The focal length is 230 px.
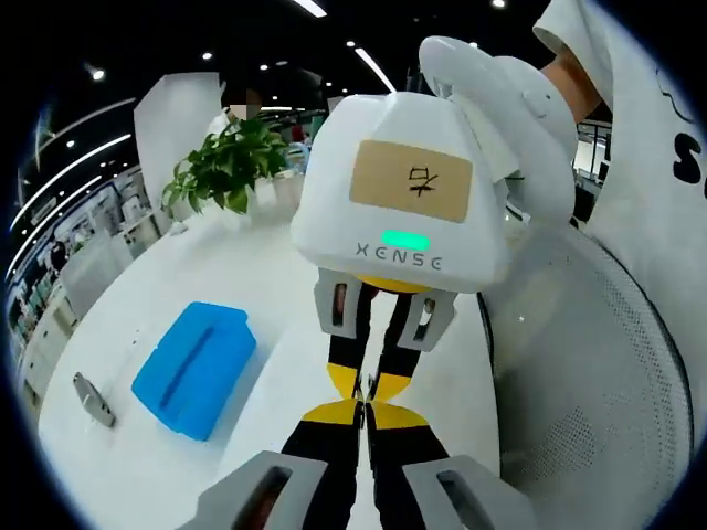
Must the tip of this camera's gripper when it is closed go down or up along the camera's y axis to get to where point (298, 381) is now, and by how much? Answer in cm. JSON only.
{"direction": "down", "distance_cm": 4.9}

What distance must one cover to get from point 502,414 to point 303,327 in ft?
0.879

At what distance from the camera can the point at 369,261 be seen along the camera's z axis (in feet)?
0.209

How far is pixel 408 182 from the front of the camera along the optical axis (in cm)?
5.9

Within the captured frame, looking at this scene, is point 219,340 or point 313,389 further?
point 219,340

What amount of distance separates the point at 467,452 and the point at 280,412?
0.191 meters

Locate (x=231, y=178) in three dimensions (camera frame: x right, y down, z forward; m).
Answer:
(-0.343, -0.273, 0.476)

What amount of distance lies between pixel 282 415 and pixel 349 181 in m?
0.234

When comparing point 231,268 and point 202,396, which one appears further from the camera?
point 231,268

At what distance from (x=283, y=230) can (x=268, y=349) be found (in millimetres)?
378

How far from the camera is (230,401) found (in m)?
0.214

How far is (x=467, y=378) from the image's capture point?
224mm

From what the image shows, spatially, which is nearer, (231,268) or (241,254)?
(231,268)

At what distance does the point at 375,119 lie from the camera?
0.059m

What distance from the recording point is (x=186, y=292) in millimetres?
389

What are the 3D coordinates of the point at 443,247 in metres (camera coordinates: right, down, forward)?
(0.021, -0.010, 0.061)

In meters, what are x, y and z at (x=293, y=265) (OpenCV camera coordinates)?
(-0.138, -0.038, 0.425)

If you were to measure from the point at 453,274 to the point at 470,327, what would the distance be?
0.819 ft

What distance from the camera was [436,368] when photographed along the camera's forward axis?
23.9 centimetres

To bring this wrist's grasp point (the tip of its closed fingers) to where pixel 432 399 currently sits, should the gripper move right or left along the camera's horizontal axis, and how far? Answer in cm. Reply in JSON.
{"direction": "right", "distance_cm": 6.4}

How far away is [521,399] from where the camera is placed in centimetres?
19.5

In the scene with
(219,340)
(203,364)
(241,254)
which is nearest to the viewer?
(203,364)

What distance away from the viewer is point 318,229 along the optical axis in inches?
2.51

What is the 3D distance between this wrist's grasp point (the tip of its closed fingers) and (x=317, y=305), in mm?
59

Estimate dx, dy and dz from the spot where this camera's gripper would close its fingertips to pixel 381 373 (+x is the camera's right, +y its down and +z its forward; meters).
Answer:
(0.006, -0.001, 0.030)

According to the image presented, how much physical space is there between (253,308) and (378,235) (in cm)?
33.4

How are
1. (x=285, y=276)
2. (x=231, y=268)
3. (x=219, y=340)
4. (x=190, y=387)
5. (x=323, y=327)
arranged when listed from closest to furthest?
(x=323, y=327)
(x=190, y=387)
(x=219, y=340)
(x=285, y=276)
(x=231, y=268)
